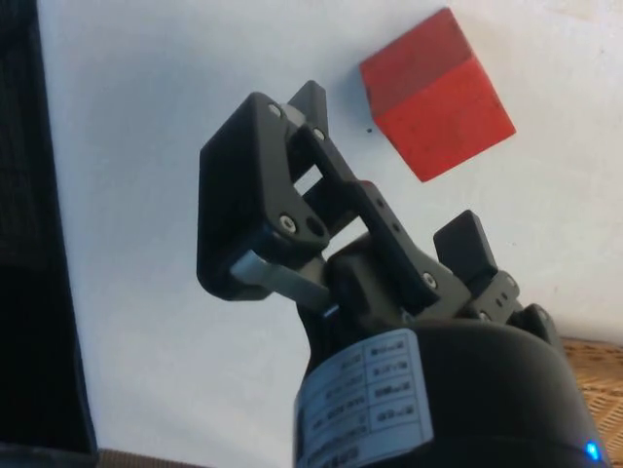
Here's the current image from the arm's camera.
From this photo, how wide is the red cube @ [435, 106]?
Maybe 49 millimetres.
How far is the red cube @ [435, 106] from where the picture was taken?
The depth is 261 millimetres.
